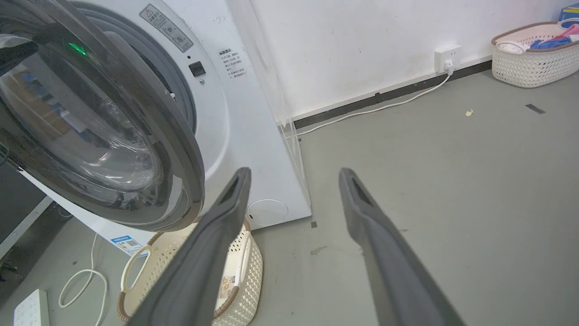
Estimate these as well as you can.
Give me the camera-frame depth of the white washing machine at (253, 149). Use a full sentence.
From the viewpoint of this photo, the white washing machine at (253, 149) is 47.7 centimetres away.
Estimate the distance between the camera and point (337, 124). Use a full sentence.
The depth at point (337, 124) is 99.8 centimetres.
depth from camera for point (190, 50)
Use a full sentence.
From the viewpoint of this photo, point (190, 50) is 37.0 centimetres away.
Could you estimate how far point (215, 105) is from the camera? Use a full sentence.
Point (215, 105) sits 43.2 centimetres from the camera.
